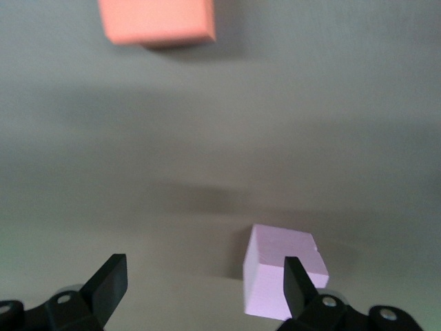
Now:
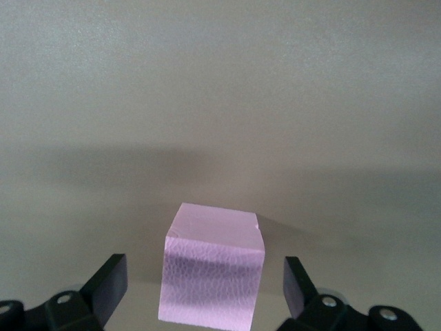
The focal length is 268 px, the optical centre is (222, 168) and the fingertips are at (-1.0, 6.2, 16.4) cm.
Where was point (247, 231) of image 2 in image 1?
[310, 254]
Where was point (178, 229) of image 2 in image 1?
[264, 255]
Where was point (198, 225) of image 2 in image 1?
[275, 250]
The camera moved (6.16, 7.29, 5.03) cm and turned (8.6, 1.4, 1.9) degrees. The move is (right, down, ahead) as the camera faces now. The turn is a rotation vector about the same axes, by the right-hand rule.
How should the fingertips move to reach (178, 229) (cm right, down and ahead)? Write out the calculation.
Same point in image 1: (264, 255)
Lens distortion: small
Corrected for the turn = (264, 255) rotated by (-8.6, -1.4, -1.9) degrees = (263, 300)
Parallax in x = 263 - 178 = 85 px
Pixels from centre = 263 - 222 = 41 px
Depth = (focal length × move right - pixels from centre × move ahead) / parallax = (268 × 6.16 - 41 × 5.03) / 85 = (1650.88 - 206.23) / 85 = 1444.65 / 85 = 17.0 cm
Right of the camera = (x - centre x) × depth / focal length = (178 - 222) × 17.0 / 268 = -2.8 cm
Down from the camera = (y - centre y) × depth / focal length = (229 - 168) × 17.0 / 268 = 3.9 cm
Offset = (right, down, depth) - fingertips = (-2.8, 3.9, 17.0) - (-1.0, 6.2, 16.4) = (-1.8, -2.3, 0.6) cm
Between the fingers? no
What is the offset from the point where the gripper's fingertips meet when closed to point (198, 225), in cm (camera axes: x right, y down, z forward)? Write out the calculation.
Same point in image 1: (275, 250)
Lens distortion: small
Corrected for the turn = (275, 250) rotated by (-8.6, -1.4, -1.9) degrees = (275, 294)
Parallax in x = 275 - 198 = 77 px
Pixels from centre = 275 - 222 = 53 px
Depth = (focal length × move right - pixels from centre × move ahead) / parallax = (268 × 6.16 - 53 × 5.03) / 77 = (1650.88 - 266.59) / 77 = 1384.29 / 77 = 18.0 cm
Right of the camera = (x - centre x) × depth / focal length = (198 - 222) × 18.0 / 268 = -1.6 cm
Down from the camera = (y - centre y) × depth / focal length = (225 - 168) × 18.0 / 268 = 3.8 cm
Offset = (right, down, depth) - fingertips = (-1.6, 3.8, 18.0) - (-1.0, 6.2, 16.4) = (-0.6, -2.4, 1.6) cm
Between the fingers? no
